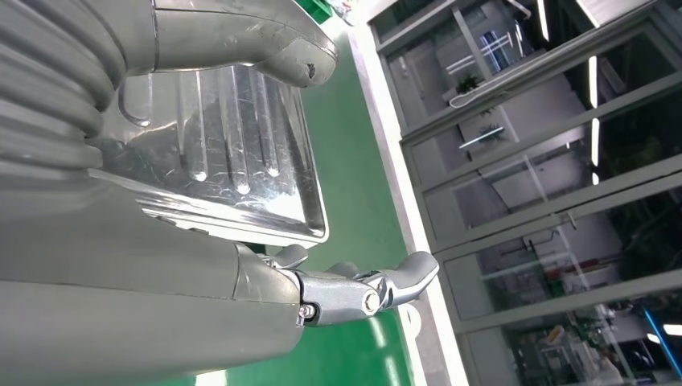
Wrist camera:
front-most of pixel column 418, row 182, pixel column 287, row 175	Pixel column 287, row 175
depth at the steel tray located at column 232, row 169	0.286 meters
